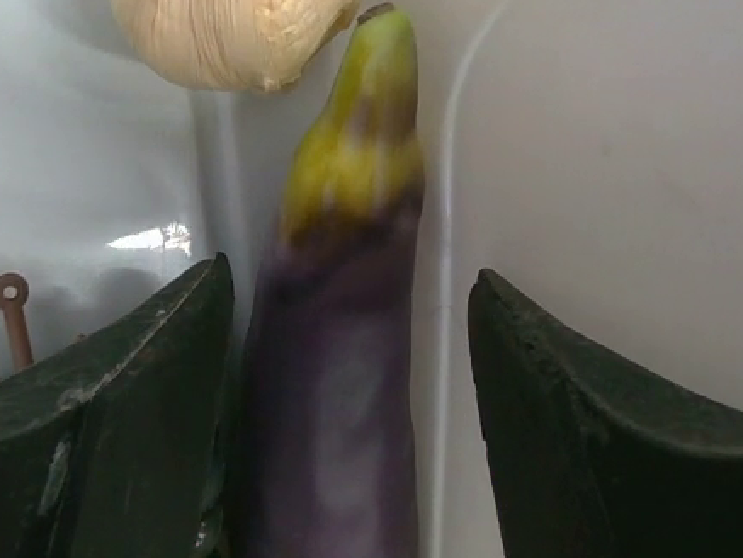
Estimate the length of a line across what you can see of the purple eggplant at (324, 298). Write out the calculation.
Actual size ≈ 3.3 cm
Opposite edges: (256, 297), (411, 300)
Size in the image = √((411 − 256)² + (300 − 297)²) = 155 px
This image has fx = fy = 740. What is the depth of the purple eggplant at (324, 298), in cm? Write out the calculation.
Depth = focal length × actual size / size in the image = 740 × 3.3 / 155 = 15.8 cm
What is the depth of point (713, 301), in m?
0.104
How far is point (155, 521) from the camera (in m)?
0.099
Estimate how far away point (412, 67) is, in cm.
13.5
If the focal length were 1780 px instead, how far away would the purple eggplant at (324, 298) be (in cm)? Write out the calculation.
Depth = focal length × actual size / size in the image = 1780 × 3.3 / 155 = 37.9 cm
